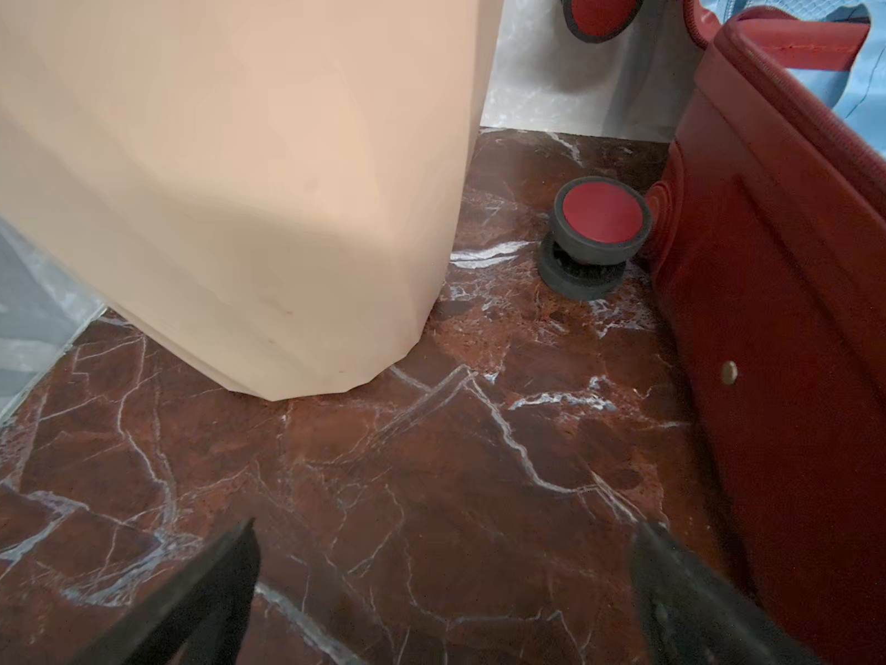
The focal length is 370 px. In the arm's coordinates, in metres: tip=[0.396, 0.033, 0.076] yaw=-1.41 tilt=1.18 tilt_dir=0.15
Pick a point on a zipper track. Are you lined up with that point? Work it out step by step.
Zipper track: pixel (841, 139)
Where the gripper would land if lowered straight down: (440, 587)
Gap right in the image: about 0.113 m
Gap up in the image: about 0.083 m
Image right, in the arm's axes = (cos(yaw), sin(yaw)) = (cos(-1.41), sin(-1.41)) = (0.160, -0.987)
Image up, in the arm's axes = (-sin(yaw), cos(yaw)) = (0.987, 0.160)
Move = gap right * image right + gap up * image up = 0.113 * (0.160, -0.987) + 0.083 * (0.987, 0.160) = (0.100, -0.098) m
Target = tip + move = (0.396, 0.033) + (0.100, -0.098) = (0.496, -0.065) m
Distance to move = sqrt(0.100^2 + (-0.098)^2) = 0.140 m
Lined up (within 0.02 m)? 0.140 >= 0.02, so no
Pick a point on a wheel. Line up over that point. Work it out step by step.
Wheel: pixel (576, 280)
Where the gripper would land if lowered straight down: (440, 587)
Gap right in the image: about 0.084 m
Gap up in the image: about 0.148 m
Image right, in the arm's axes = (cos(yaw), sin(yaw)) = (cos(-1.41), sin(-1.41)) = (0.160, -0.987)
Image up, in the arm's axes = (-sin(yaw), cos(yaw)) = (0.987, 0.160)
Move = gap right * image right + gap up * image up = 0.084 * (0.160, -0.987) + 0.148 * (0.987, 0.160) = (0.160, -0.059) m
Target = tip + move = (0.396, 0.033) + (0.160, -0.059) = (0.556, -0.026) m
Distance to move = sqrt(0.160^2 + (-0.059)^2) = 0.171 m
Already lined up (within 0.02 m)? 0.171 >= 0.02, so no
